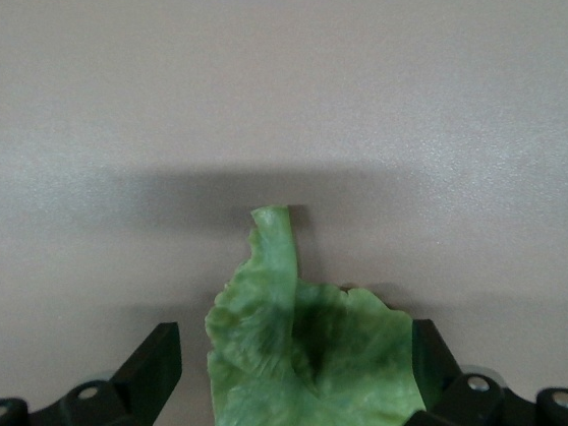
approach-axis distance from the fingertips to the creased lettuce at 321,355: 0.015 m.
the creased lettuce at 321,355 side-to-side offset relative to the gripper: 0.010 m right.
Up or down in image to aim the gripper at the creased lettuce at 321,355: Down.
